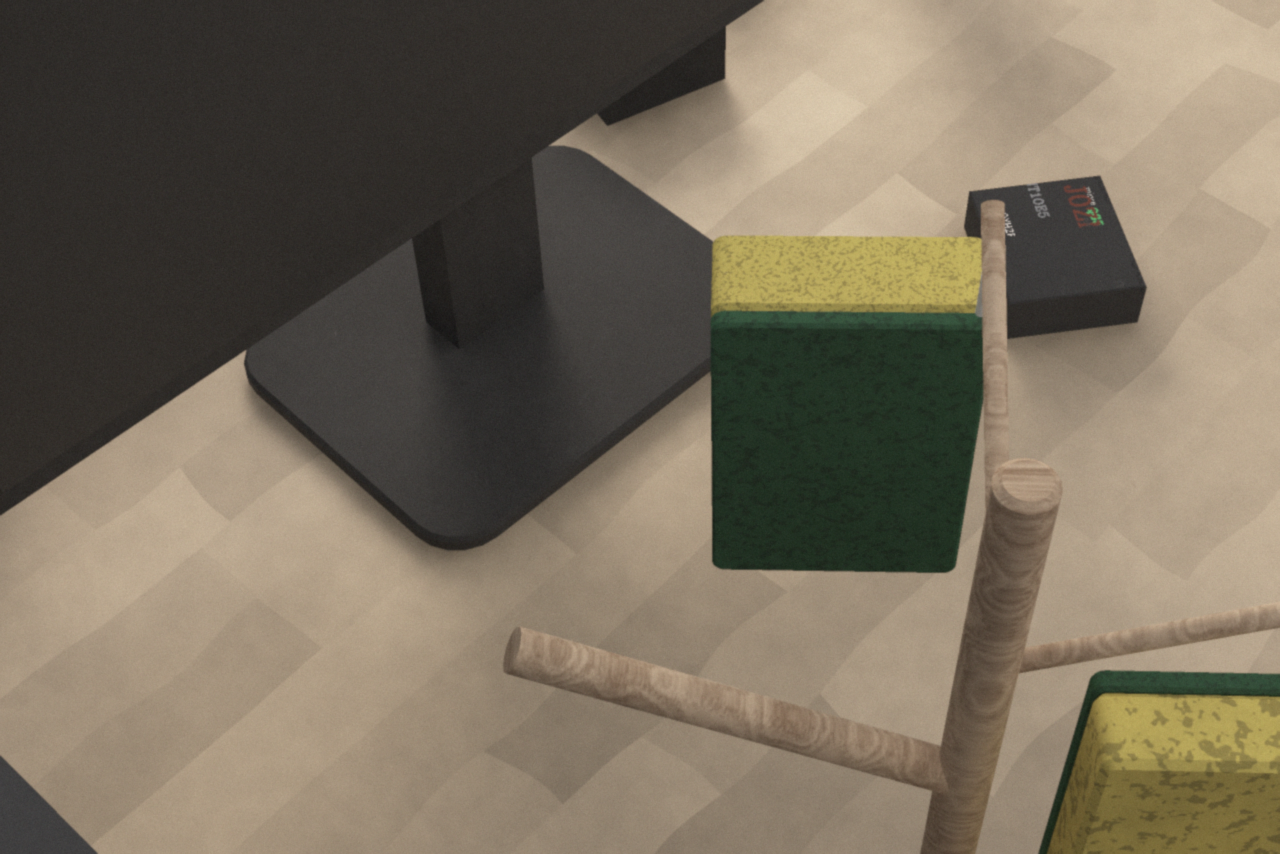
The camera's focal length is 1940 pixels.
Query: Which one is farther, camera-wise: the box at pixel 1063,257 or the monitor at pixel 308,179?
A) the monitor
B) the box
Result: B
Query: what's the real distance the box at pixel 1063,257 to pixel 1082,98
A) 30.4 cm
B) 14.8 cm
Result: B
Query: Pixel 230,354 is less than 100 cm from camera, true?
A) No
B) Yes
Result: B
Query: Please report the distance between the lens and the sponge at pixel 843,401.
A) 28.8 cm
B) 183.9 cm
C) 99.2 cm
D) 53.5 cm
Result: D
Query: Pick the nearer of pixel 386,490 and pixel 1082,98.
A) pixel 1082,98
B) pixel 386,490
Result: B
